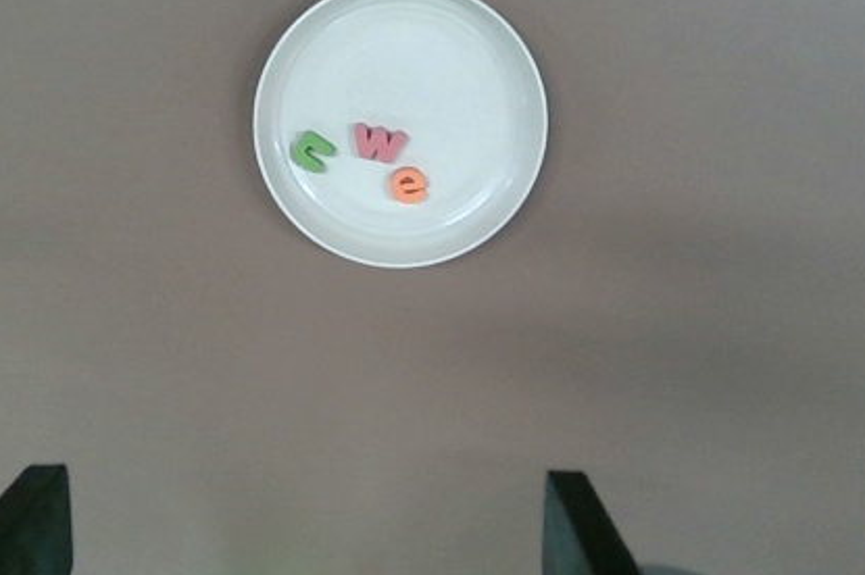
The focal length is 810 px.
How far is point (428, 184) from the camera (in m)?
0.571
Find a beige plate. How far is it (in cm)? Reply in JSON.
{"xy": [480, 46], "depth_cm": 53.9}
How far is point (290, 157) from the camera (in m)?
0.568
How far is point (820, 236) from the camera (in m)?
0.575
